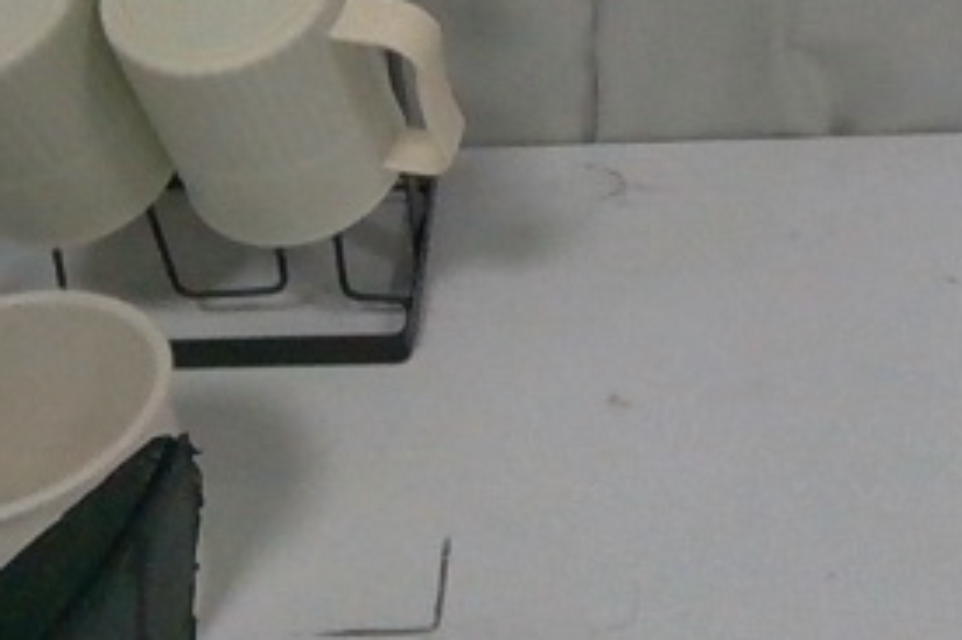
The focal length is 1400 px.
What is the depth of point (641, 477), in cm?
45.7
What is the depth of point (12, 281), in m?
0.54
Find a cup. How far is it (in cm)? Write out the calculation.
Pixel: (250, 43)
Edges: (150, 124), (397, 1)
Apparent size = sqrt((397 - 150)**2 + (124 - 1)**2) = 276 px
Physical size ~ 8.6 cm
Distance from the camera = focal length * physical size / apparent size = 1400 * 8.6 / 276 = 43.6 cm
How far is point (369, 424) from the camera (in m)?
0.48
